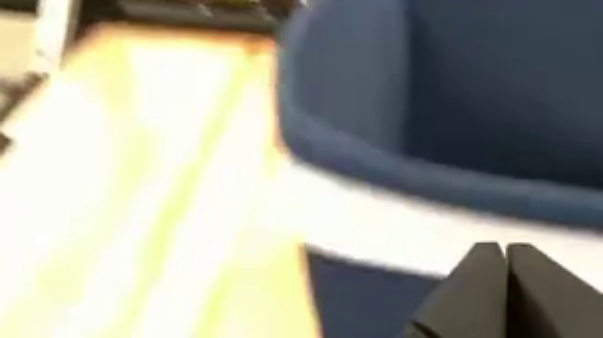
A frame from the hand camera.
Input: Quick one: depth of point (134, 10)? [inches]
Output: 30.0 inches.
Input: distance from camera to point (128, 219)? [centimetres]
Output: 51.4 centimetres.
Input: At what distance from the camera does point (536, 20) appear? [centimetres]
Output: 36.8 centimetres.
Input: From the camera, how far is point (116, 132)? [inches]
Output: 23.8 inches.
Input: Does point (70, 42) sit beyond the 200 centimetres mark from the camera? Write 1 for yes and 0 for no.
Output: 0
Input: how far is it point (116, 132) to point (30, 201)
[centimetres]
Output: 9.9 centimetres.
